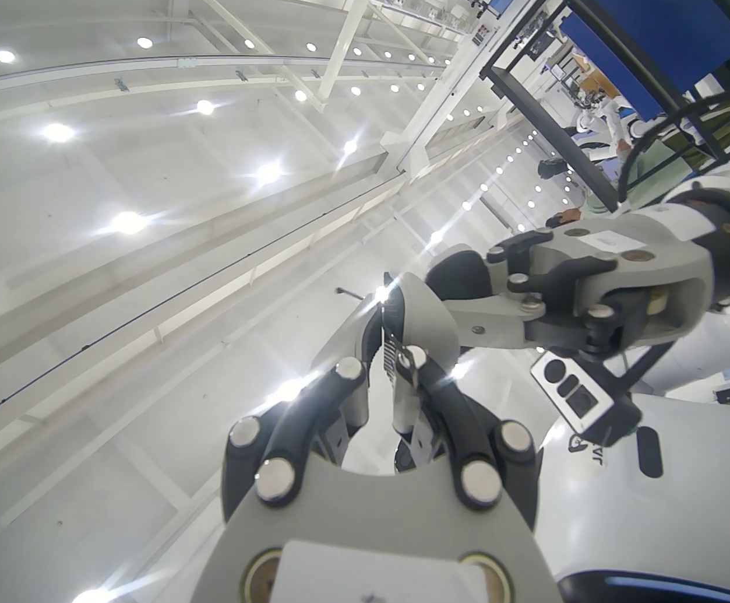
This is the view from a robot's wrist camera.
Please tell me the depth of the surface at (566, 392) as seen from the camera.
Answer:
0.191m
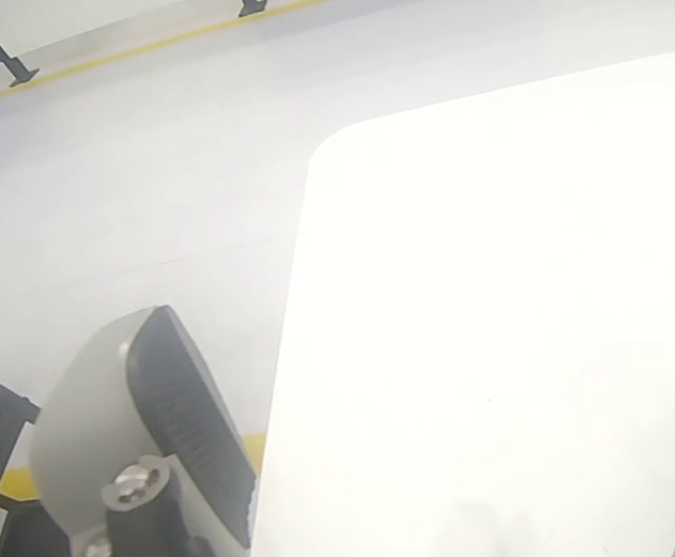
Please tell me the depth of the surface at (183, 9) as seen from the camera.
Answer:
3.183m
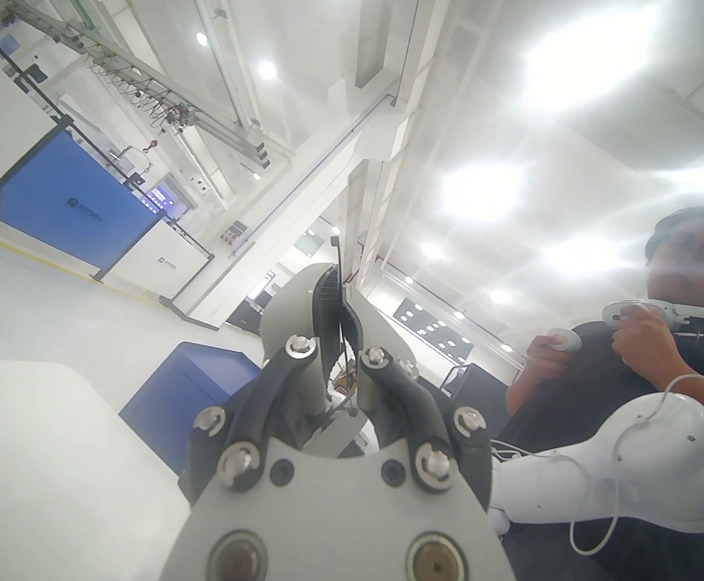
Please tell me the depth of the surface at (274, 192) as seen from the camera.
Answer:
4.734m
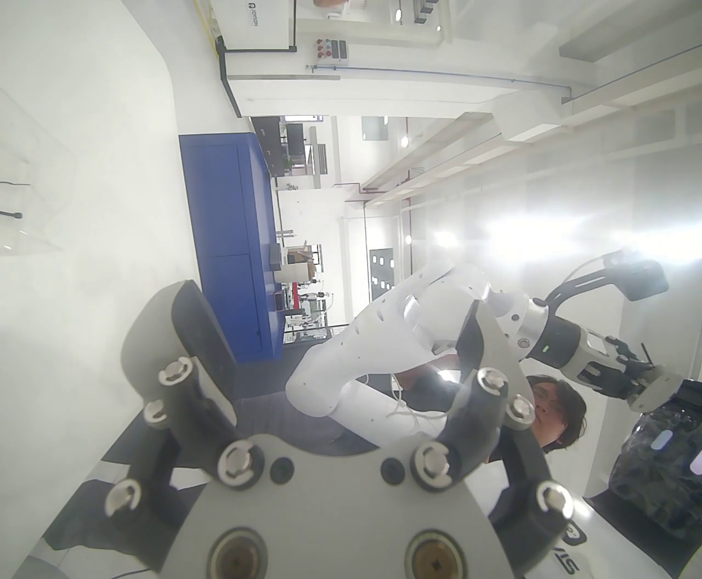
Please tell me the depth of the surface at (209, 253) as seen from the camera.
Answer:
0.679m
